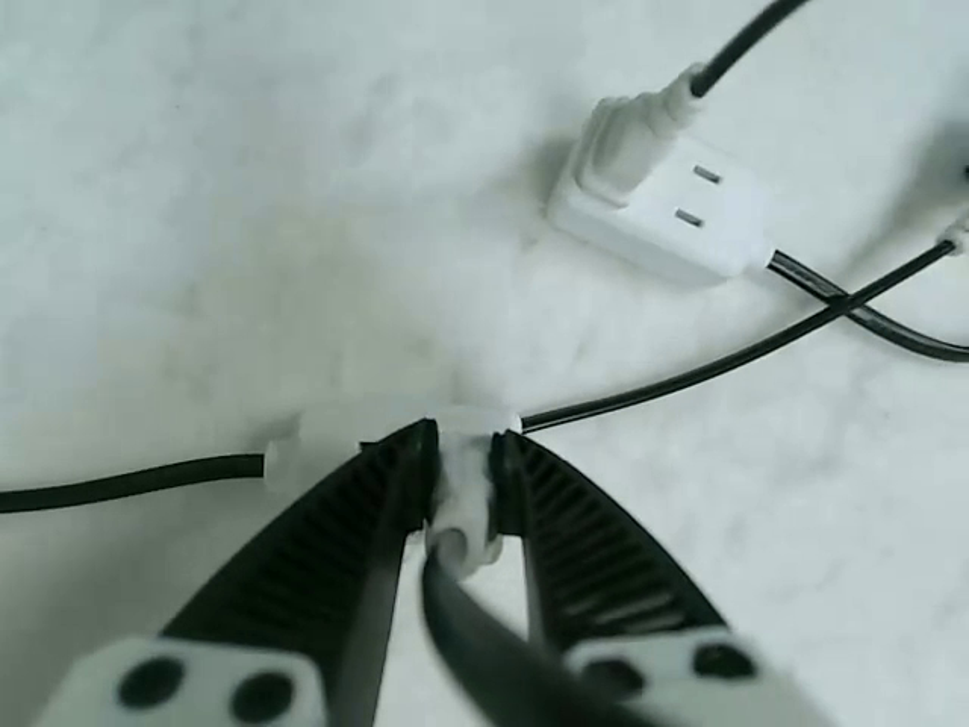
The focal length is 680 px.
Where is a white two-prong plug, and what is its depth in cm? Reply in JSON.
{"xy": [644, 193], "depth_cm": 17.5}
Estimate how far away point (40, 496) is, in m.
0.164
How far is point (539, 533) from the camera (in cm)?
10.4
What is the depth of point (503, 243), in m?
0.186
